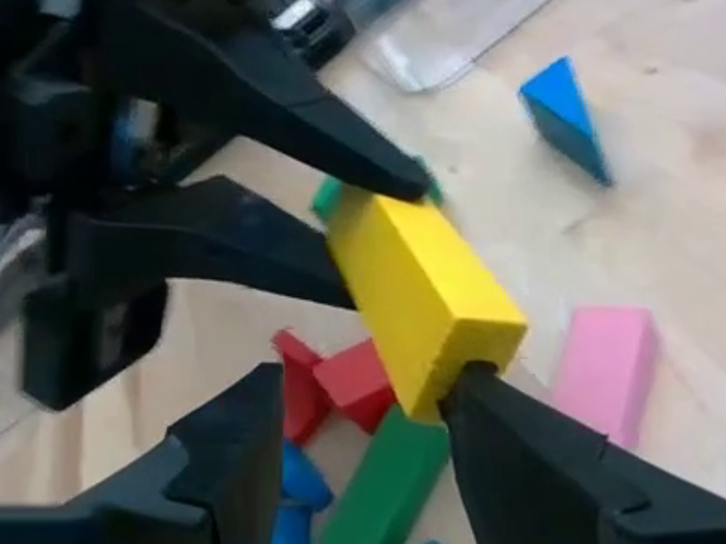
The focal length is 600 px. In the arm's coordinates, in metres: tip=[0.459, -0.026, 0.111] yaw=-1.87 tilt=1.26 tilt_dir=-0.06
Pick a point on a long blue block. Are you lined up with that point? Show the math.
Long blue block: at (302, 482)
Going straight down, the gripper lands at: (386, 391)
Error right in the picture ≈ -0.085 m
Error up in the picture ≈ 0.046 m (measured parallel to the ground, though from here the point appears below the landing spot)
Picture right, in the arm's axes = (cos(yaw), sin(yaw)) = (cos(-1.87), sin(-1.87)) = (-0.295, -0.956)
Picture up, in the arm's axes = (-sin(yaw), cos(yaw)) = (0.956, -0.295)
Move = error right × picture right + error up × picture up = -0.085 × (-0.295, -0.956) + 0.046 × (0.956, -0.295) = (0.069, 0.068) m
Goal = tip + move = (0.459, -0.026) + (0.069, 0.068) = (0.528, 0.042) m
Length of the move = √(0.069² + 0.068²) = 0.097 m
Lined up (within 0.02 m)? 0.097 ≥ 0.02, so no
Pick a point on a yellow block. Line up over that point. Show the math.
Yellow block: at (443, 317)
Going straight down, the gripper lands at: (386, 391)
Error right in the picture ≈ 0.017 m
Error up in the picture ≈ 0.002 m
Picture right, in the arm's axes = (cos(yaw), sin(yaw)) = (cos(-1.87), sin(-1.87)) = (-0.295, -0.956)
Picture up, in the arm's axes = (-sin(yaw), cos(yaw)) = (0.956, -0.295)
Move = error right × picture right + error up × picture up = 0.017 × (-0.295, -0.956) + 0.002 × (0.956, -0.295) = (-0.003, -0.017) m
Goal = tip + move = (0.459, -0.026) + (-0.003, -0.017) = (0.456, -0.043) m
Length of the move = √((-0.003)² + (-0.017)²) = 0.017 m
Already lined up (within 0.02 m)? 0.017 < 0.02, so yes
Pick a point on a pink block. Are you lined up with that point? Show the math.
Pink block: at (612, 348)
Going straight down, the gripper lands at: (386, 391)
Error right in the picture ≈ 0.033 m
Error up in the picture ≈ 0.060 m
Picture right, in the arm's axes = (cos(yaw), sin(yaw)) = (cos(-1.87), sin(-1.87)) = (-0.295, -0.956)
Picture up, in the arm's axes = (-sin(yaw), cos(yaw)) = (0.956, -0.295)
Move = error right × picture right + error up × picture up = 0.033 × (-0.295, -0.956) + 0.060 × (0.956, -0.295) = (0.048, -0.049) m
Goal = tip + move = (0.459, -0.026) + (0.048, -0.049) = (0.507, -0.075) m
Length of the move = √(0.048² + (-0.049)²) = 0.069 m
Lined up (within 0.02 m)? 0.069 ≥ 0.02, so no
